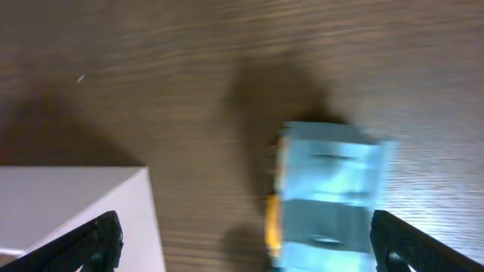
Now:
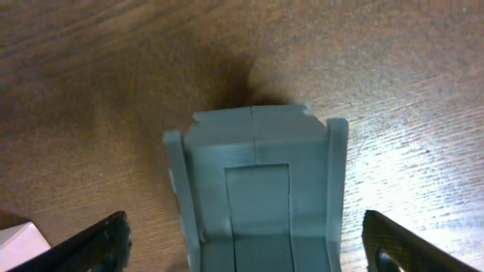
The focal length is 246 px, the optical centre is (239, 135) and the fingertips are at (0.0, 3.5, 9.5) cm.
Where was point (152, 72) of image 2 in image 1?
[265, 87]
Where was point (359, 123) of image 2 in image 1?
[407, 161]
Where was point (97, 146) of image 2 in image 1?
[212, 128]
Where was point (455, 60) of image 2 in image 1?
out of view
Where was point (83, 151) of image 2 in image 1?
[202, 129]
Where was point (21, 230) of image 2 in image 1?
[138, 172]
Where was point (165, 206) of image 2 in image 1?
[242, 182]
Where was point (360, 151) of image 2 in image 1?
[402, 183]
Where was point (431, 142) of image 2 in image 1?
[461, 192]
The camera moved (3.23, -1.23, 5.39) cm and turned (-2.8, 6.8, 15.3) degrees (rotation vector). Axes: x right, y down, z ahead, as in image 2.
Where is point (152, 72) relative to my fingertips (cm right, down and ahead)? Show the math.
In image 1: (265, 87)
Lens distortion: small
Corrected for the turn = (265, 87) rotated by (2.8, -6.8, -15.3) degrees = (221, 73)
Shift in x = 221 - 152 = 69 px
Pixels from centre = 221 - 239 = -18 px
Depth = (focal length · move right - pixels from centre · move ahead) / shift = (246 · 3.23 - (-18) · 5.39) / 69 = (794.58 - (-97.02)) / 69 = 891.6 / 69 = 12.9 cm
Right of the camera = (x - centre x) · depth / focal length = (152 - 239) · 12.9 / 246 = -4.6 cm
Down from the camera = (y - centre y) · depth / focal length = (72 - 135) · 12.9 / 246 = -3.3 cm
From the fingertips = (right, down, depth) - fingertips = (-4.6, -3.3, 12.9) - (0.0, 3.5, 9.5) = (-4.6, -6.8, 3.4) cm
Would closing now pinch that exact spot? no
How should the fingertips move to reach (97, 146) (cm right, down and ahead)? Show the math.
In image 1: (212, 128)
Lens distortion: small
Corrected for the turn = (212, 128) rotated by (2.8, -6.8, -15.3) degrees = (180, 127)
Shift in x = 180 - 97 = 83 px
Pixels from centre = 180 - 239 = -59 px
Depth = (focal length · move right - pixels from centre · move ahead) / shift = (246 · 3.23 - (-59) · 5.39) / 83 = (794.58 - (-318.01)) / 83 = 1112.59 / 83 = 13.4 cm
Right of the camera = (x - centre x) · depth / focal length = (97 - 239) · 13.4 / 246 = -7.7 cm
Down from the camera = (y - centre y) · depth / focal length = (146 - 135) · 13.4 / 246 = 0.6 cm
From the fingertips = (right, down, depth) - fingertips = (-7.7, 0.6, 13.4) - (0.0, 3.5, 9.5) = (-7.7, -2.9, 3.9) cm
Would closing now pinch that exact spot? no
